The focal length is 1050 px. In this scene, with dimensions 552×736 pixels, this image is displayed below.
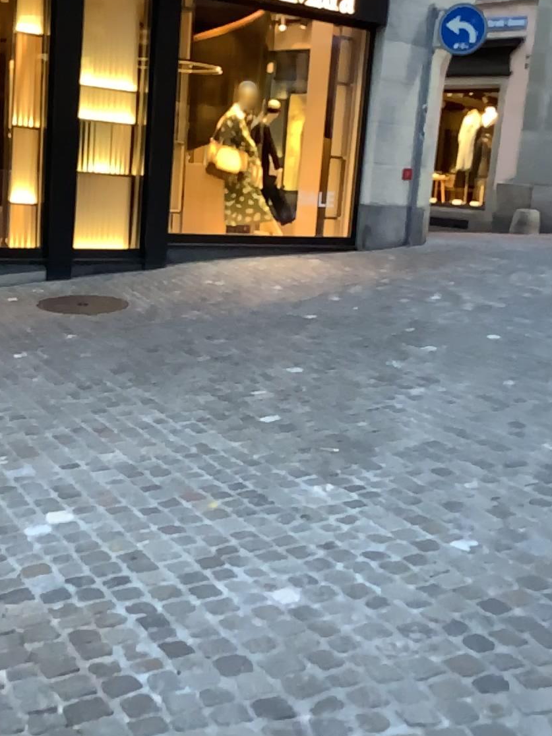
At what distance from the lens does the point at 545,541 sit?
11.5ft

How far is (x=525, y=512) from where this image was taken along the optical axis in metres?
3.78

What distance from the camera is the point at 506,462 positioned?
4.34 meters

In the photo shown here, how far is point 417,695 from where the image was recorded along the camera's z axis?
8.41 feet

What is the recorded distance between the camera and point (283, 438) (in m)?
4.68

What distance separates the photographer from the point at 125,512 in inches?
150

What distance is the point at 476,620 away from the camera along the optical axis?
294 cm

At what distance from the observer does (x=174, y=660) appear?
8.96ft

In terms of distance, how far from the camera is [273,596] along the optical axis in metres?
3.10
